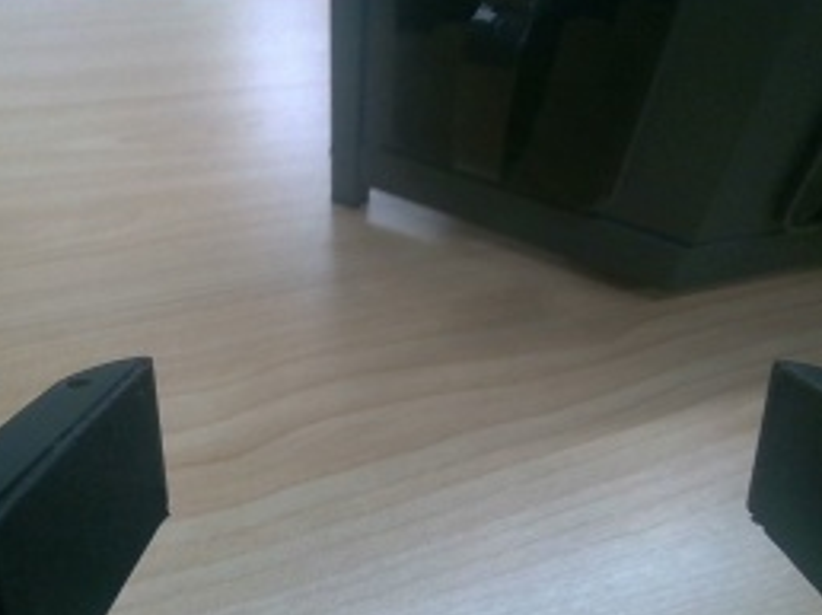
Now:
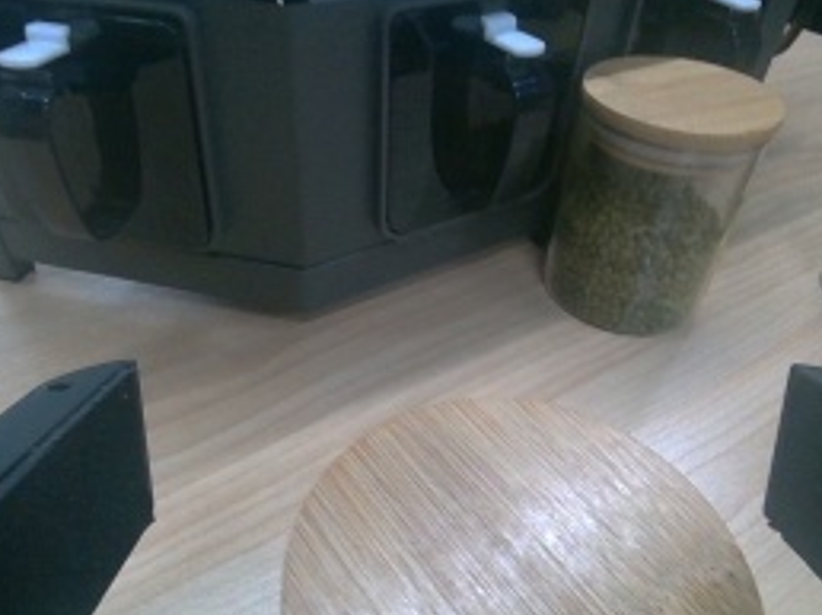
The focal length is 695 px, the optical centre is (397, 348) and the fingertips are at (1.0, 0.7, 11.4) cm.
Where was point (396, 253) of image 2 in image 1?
[778, 245]
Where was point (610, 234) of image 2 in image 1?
out of view
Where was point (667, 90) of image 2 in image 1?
out of view
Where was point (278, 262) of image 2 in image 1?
[662, 235]
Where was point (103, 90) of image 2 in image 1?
[548, 23]
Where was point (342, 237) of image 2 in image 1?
[739, 219]
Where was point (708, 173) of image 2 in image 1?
out of view
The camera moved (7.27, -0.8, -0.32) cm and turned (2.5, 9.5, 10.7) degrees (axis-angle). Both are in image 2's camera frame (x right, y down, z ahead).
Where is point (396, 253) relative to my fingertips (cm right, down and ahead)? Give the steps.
Match in image 1: (778, 245)
Lens distortion: small
Corrected for the turn = (778, 245) rotated by (-2.5, -9.5, -10.7) degrees = (618, 228)
Disparity in x = 618 − 396 = 222 px
Pixels from centre = 618 − 397 = 221 px
Depth = (focal length × move right − pixels from centre × move ahead) ÷ disparity = (695 × 7.27 − 221 × (-0.32)) ÷ 222 = (5052.65 − (-70.72)) ÷ 222 = 5123.37 ÷ 222 = 23.1 cm
Right of the camera = (x − centre x) × depth ÷ focal length = (396 − 397) × 23.1 ÷ 695 = 0.0 cm
Down from the camera = (y − centre y) × depth ÷ focal length = (253 − 348) × 23.1 ÷ 695 = -3.2 cm
Offset = (right, down, depth) − fingertips = (0.0, -3.2, 23.1) − (1.0, 0.7, 11.4) = (-1.0, -3.9, 11.7) cm
Would the fingertips close on that exact spot? no
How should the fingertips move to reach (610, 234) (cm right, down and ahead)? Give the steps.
Match in image 1: out of view, so can't triangulate
Depth ≈ 21.9 cm
Right of the camera = (x − centre x) × depth ÷ focal length = (610 − 397) × 21.9 ÷ 695 = 6.7 cm
Down from the camera = (y − centre y) × depth ÷ focal length = (234 − 348) × 21.9 ÷ 695 = -3.6 cm
Offset = (right, down, depth) − fingertips = (6.7, -3.6, 21.9) − (1.0, 0.7, 11.4) = (5.7, -4.3, 10.5) cm
Would the fingertips close on that exact spot? no
